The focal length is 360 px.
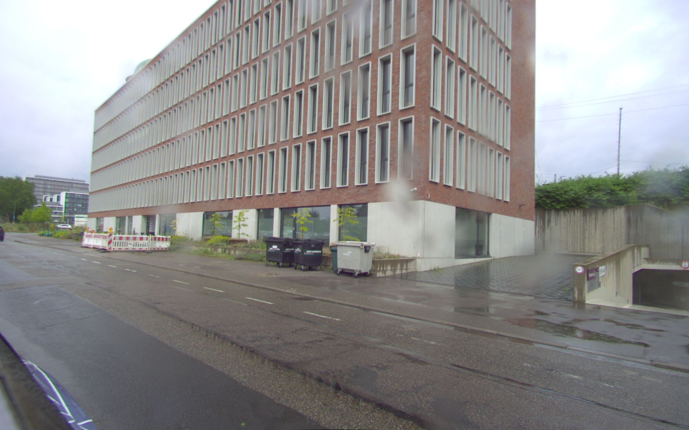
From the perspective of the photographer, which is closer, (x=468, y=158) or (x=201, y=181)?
(x=468, y=158)

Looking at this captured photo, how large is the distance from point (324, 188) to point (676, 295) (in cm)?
2654

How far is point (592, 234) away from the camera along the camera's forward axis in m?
31.8

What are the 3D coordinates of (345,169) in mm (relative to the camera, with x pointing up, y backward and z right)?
(2400, -19929, 338)

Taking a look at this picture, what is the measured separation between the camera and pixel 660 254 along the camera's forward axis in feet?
88.9

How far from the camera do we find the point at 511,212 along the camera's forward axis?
2409 centimetres

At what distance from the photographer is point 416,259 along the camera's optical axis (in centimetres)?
1606

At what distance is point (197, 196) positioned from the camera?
32271 mm

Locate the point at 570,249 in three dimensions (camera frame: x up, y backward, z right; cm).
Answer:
(-316, -3288, 2124)

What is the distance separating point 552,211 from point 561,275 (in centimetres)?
579

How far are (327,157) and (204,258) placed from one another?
9789 mm

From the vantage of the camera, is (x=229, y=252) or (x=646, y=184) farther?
(x=646, y=184)

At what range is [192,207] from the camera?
32.8m

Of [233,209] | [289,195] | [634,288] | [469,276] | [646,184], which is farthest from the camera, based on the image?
[646,184]

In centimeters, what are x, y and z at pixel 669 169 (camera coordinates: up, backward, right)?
(373, -3118, 2879)

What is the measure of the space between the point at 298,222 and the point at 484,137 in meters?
12.3

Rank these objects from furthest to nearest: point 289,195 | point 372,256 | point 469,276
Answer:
point 289,195 > point 469,276 > point 372,256

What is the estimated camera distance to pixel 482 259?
2087 cm

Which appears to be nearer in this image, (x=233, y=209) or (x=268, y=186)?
(x=268, y=186)

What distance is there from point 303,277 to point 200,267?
5973mm

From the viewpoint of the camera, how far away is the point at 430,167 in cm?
1650

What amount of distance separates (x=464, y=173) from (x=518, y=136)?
9.36 meters

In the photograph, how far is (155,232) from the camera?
4311 centimetres
